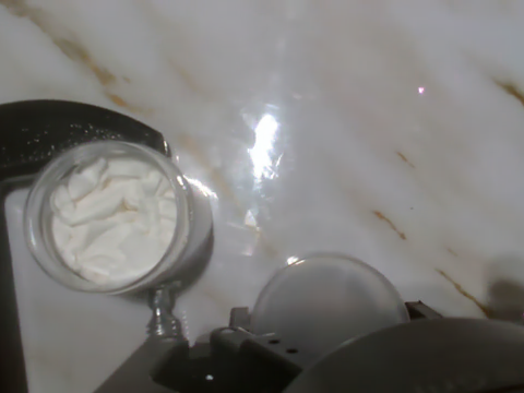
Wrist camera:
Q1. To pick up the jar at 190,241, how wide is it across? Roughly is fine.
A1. 0.06 metres

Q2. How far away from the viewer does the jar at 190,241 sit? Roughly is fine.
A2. 0.22 metres

